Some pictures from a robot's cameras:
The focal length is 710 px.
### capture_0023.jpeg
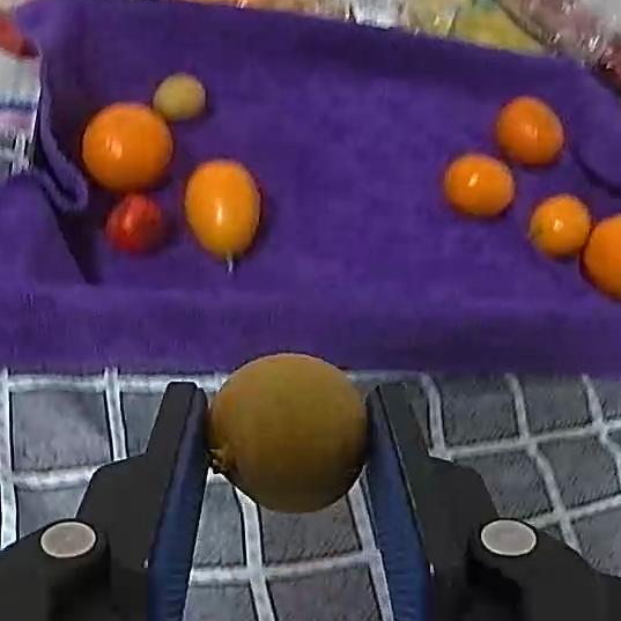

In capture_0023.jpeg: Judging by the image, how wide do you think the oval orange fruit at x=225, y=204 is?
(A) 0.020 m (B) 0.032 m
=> B
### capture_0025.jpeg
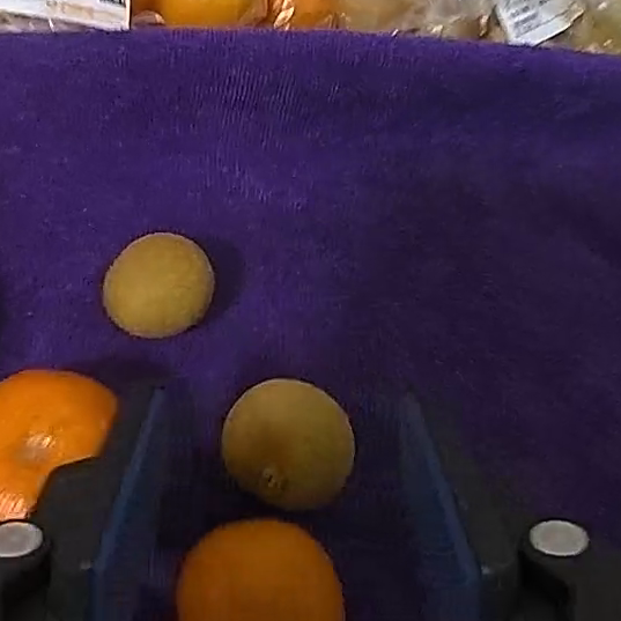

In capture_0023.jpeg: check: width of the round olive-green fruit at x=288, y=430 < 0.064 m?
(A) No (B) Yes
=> B
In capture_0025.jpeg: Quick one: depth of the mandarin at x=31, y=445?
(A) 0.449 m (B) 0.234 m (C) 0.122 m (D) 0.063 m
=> C
